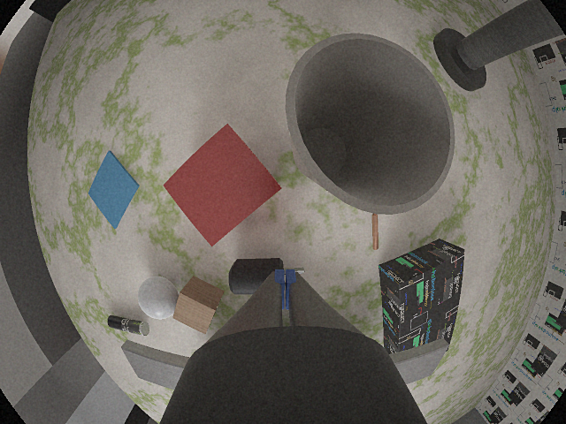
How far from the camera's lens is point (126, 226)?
17.5 cm

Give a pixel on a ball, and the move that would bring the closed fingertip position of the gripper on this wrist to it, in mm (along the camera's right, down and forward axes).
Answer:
(157,297), offset (-111, 25, 8)

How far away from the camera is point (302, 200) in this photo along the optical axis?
6.89 inches

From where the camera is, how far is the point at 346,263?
185 mm

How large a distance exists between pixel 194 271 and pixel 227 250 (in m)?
0.043

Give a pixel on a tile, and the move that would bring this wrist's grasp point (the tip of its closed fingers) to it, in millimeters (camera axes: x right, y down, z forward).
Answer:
(112, 189), offset (-178, -73, 24)

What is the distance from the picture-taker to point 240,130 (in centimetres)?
16.4

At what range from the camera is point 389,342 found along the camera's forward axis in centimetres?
18.2

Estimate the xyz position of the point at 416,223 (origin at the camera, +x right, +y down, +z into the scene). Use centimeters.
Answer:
(13.7, 1.2, 18.1)

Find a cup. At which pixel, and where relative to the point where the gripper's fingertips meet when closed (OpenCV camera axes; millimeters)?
(370, 124), offset (54, -105, -25)

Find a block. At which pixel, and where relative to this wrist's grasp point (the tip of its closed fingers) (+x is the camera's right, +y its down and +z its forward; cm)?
(221,185), offset (-3.8, -6.5, -2.2)

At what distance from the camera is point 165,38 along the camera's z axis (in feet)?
0.471

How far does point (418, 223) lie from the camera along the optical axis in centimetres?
18.1

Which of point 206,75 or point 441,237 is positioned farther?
point 441,237

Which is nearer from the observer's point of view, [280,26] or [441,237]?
[280,26]

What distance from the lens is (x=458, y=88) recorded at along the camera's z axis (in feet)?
0.517

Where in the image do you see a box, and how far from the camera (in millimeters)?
(421, 295), 147 millimeters

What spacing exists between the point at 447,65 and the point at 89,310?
0.590 metres

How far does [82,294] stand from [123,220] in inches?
6.88

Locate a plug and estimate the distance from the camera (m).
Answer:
(253, 274), 0.149 m

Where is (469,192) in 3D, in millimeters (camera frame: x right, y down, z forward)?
(224, -24, 178)

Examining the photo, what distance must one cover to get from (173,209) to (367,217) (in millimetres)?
178
